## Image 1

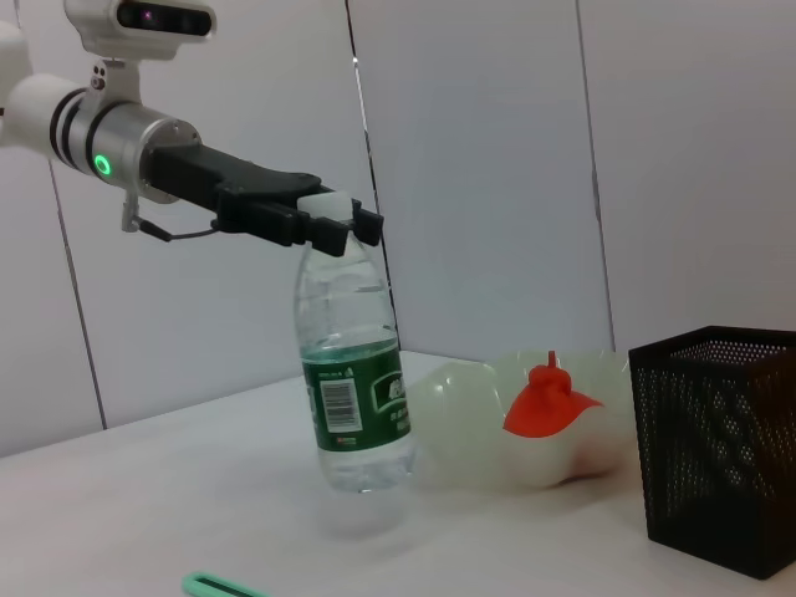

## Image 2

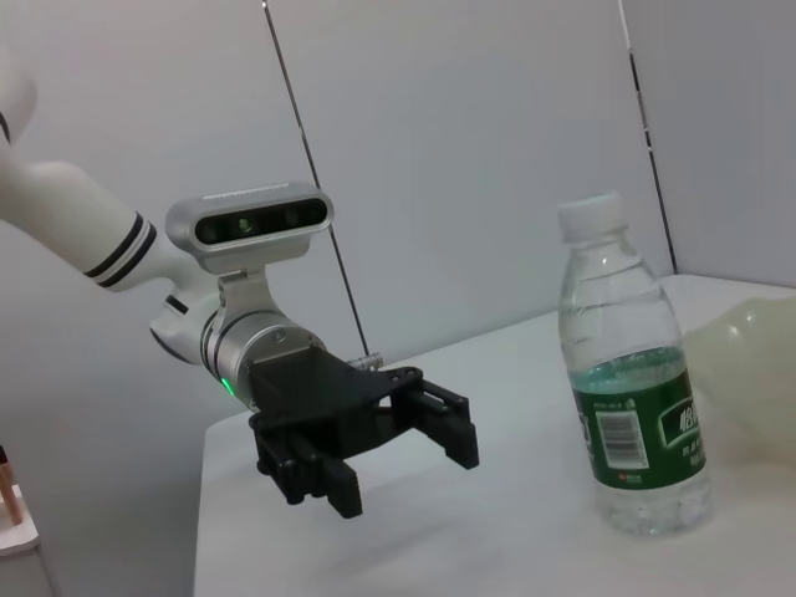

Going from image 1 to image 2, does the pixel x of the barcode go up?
yes
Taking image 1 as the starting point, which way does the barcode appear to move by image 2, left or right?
right
